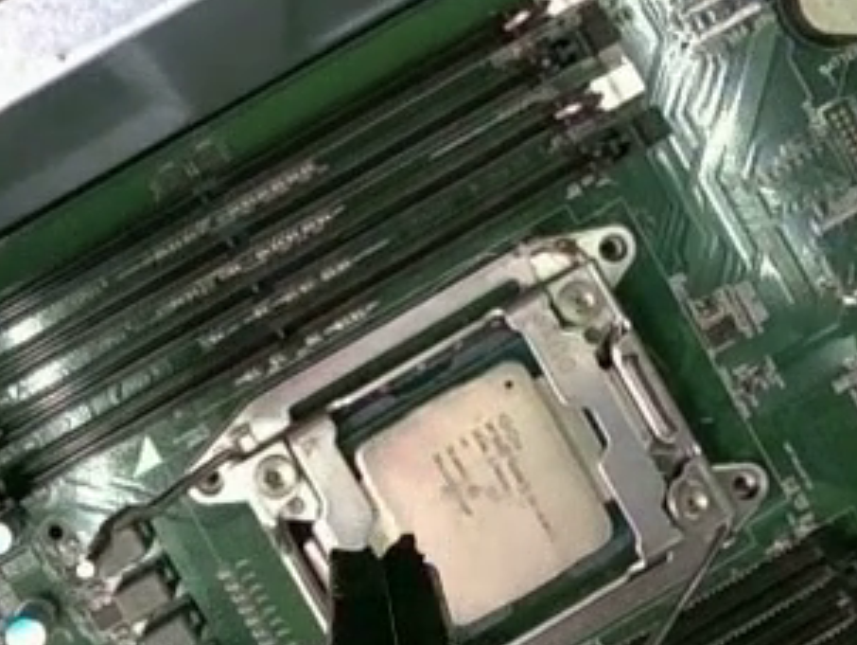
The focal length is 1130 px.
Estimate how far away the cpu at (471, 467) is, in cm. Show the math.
True span ≈ 4.3 cm
Opposite edges: (432, 400), (541, 589)
Span in pixels = √((541 − 432)² + (589 − 400)²) = 218 px
Depth = focal length × true span ÷ span in pixels = 1130 × 4.3 ÷ 218 = 22.3 cm
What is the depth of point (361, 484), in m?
0.220
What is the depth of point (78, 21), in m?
0.078
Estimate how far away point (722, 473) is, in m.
0.228
